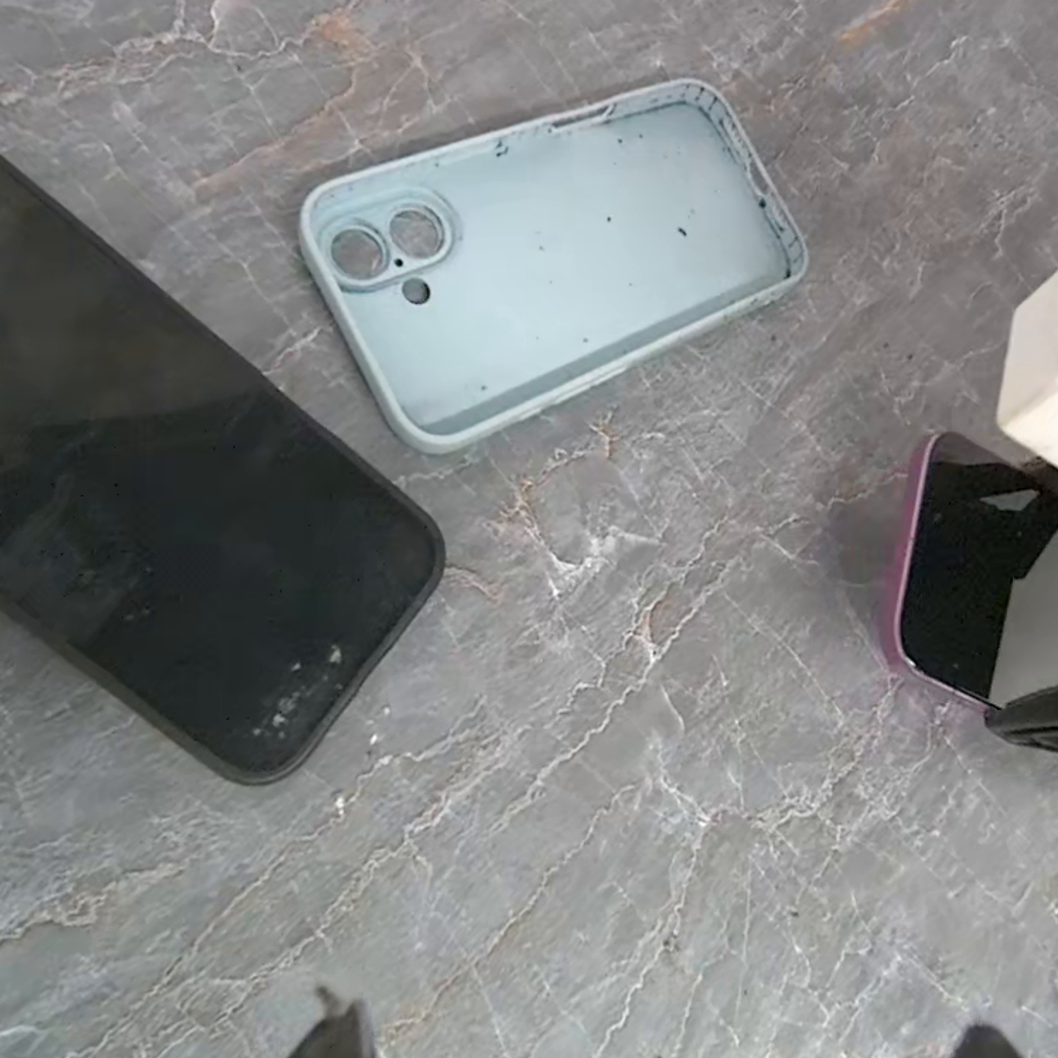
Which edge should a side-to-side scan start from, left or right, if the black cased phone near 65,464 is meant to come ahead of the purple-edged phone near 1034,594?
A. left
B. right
A. left
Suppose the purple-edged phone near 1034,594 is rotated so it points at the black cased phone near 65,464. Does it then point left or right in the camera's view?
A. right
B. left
B. left
